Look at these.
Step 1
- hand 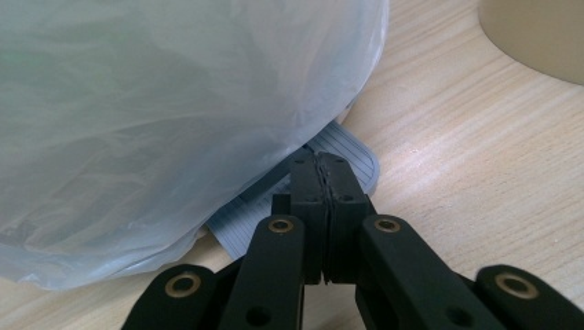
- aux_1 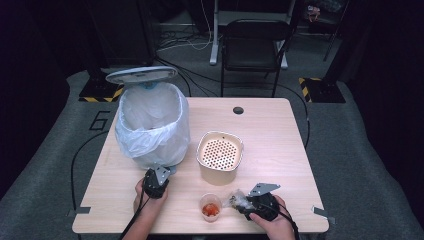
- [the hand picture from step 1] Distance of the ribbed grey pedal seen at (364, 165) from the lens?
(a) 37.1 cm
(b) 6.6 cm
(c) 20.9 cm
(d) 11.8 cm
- (d) 11.8 cm
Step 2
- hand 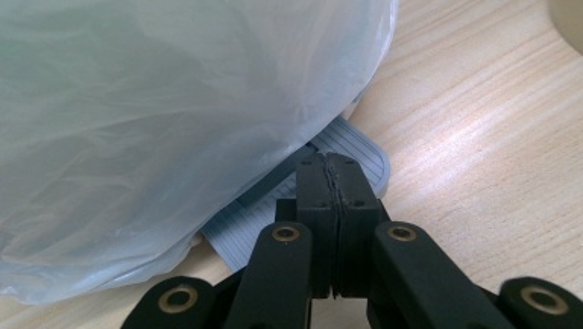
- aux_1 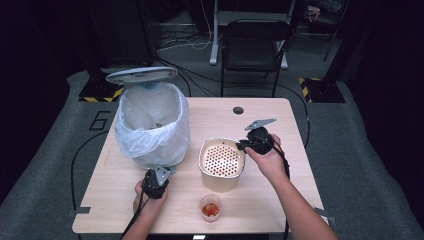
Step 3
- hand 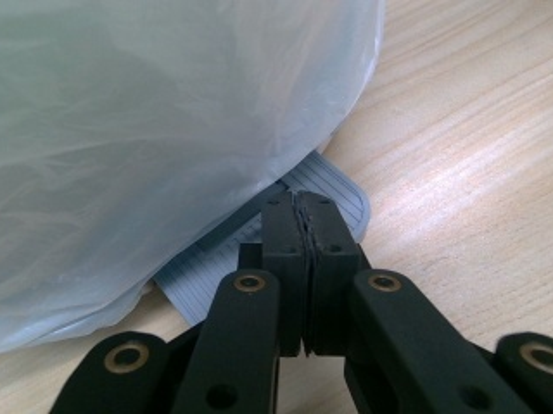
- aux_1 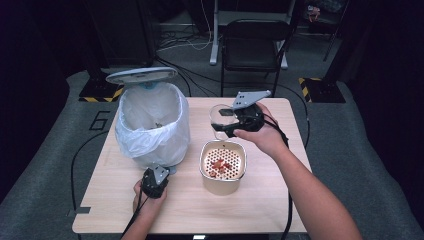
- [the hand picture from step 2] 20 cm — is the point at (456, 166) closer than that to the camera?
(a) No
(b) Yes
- (b) Yes
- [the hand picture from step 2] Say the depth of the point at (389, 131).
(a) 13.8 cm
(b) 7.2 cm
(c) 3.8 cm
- (a) 13.8 cm
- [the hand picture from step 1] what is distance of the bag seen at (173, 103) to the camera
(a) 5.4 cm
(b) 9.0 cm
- (a) 5.4 cm
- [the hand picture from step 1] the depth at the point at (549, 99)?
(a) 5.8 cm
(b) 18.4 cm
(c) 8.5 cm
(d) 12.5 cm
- (d) 12.5 cm
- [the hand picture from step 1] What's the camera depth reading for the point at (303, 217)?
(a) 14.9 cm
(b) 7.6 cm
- (b) 7.6 cm
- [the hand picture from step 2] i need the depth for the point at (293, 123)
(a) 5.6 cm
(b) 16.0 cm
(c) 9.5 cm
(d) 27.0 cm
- (c) 9.5 cm
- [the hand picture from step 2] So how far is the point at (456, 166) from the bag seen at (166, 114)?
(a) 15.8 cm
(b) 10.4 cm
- (b) 10.4 cm
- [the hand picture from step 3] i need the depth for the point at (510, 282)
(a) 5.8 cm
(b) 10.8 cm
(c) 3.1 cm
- (b) 10.8 cm
